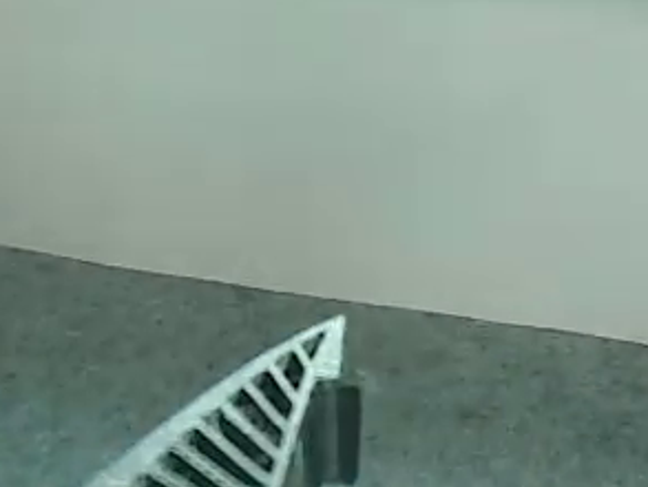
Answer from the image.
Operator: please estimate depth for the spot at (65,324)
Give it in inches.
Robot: Around 23.3 inches.
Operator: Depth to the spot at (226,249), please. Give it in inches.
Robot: Around 23.1 inches.
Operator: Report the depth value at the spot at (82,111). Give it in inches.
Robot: Around 21.4 inches.
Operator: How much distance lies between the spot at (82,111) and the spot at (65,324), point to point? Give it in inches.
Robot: Around 4.9 inches.
